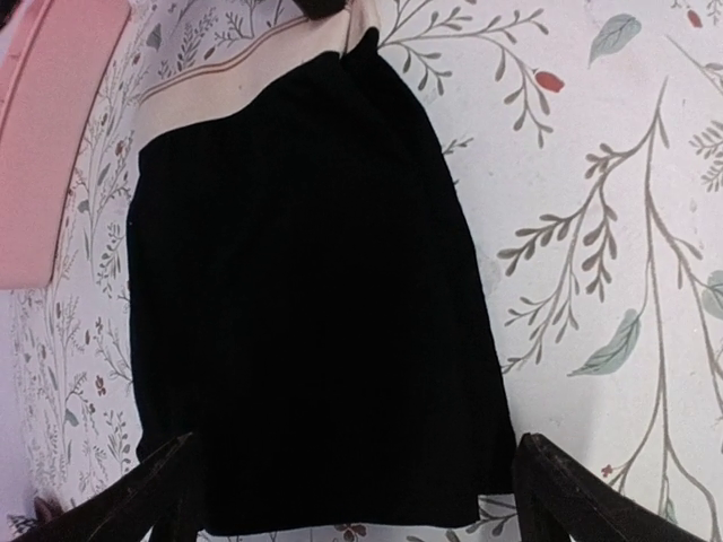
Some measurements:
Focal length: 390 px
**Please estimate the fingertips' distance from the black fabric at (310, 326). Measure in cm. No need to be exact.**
6cm

